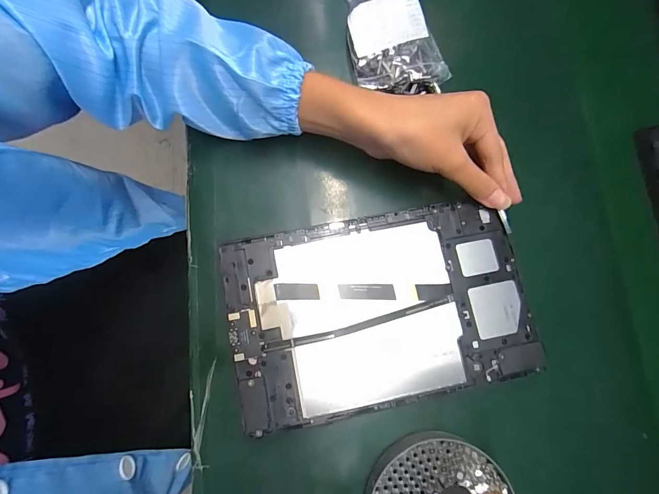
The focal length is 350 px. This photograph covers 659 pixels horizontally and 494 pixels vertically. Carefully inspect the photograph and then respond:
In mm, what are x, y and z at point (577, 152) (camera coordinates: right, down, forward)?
(271, -103, 381)

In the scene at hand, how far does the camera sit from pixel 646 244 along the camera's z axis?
1.109 ft

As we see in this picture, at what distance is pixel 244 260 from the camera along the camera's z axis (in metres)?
0.281

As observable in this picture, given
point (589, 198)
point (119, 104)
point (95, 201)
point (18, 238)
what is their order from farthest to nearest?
point (589, 198) → point (95, 201) → point (119, 104) → point (18, 238)

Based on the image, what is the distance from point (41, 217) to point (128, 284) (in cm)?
12.3

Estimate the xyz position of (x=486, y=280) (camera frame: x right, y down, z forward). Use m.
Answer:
(0.130, 0.027, 0.288)

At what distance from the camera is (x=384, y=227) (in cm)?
29.4

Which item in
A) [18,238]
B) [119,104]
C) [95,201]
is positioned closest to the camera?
[18,238]

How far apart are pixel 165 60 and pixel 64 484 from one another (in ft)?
1.076

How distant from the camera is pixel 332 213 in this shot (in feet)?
1.049

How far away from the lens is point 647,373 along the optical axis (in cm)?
33.9

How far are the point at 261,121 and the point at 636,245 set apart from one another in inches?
14.85

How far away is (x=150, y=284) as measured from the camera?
38.5 cm

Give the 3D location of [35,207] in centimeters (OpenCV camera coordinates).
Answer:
(-22.2, -3.0, 26.3)

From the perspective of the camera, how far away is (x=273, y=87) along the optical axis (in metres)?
0.262

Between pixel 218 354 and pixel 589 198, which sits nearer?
pixel 218 354

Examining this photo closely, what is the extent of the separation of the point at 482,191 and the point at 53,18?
0.330 m

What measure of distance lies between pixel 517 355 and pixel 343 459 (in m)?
0.161

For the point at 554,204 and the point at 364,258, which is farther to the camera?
the point at 554,204

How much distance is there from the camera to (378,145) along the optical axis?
0.911 ft

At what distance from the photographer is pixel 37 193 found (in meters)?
0.261

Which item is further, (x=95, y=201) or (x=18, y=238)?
(x=95, y=201)

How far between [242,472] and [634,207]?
0.434m
